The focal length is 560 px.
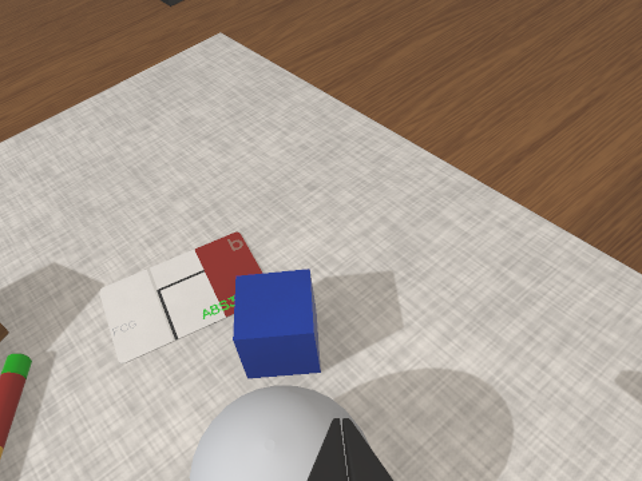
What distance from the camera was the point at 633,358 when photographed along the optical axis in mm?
258

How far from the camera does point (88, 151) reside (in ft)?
1.294

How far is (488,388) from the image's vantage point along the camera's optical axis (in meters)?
0.254

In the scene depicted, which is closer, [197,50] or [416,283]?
[416,283]

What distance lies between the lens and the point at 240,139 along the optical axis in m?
0.388

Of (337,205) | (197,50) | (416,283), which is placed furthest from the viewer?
(197,50)

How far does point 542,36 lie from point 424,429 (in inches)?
82.62

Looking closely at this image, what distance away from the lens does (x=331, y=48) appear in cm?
212.3

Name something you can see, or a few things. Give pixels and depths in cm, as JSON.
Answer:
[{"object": "block", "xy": [276, 324], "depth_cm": 24.3}, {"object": "card", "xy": [175, 297], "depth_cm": 30.0}]

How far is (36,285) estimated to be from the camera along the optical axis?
315mm

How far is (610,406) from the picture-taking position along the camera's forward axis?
0.245m

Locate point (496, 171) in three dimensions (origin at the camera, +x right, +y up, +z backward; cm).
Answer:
(49.0, 19.3, -160.7)

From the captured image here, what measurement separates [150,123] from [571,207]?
4.368ft

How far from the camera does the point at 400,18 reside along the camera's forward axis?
87.55 inches

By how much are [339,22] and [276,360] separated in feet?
7.228

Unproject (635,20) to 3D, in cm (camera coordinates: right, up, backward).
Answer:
(110.2, 77.2, -204.9)

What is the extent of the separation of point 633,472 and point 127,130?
36.3cm
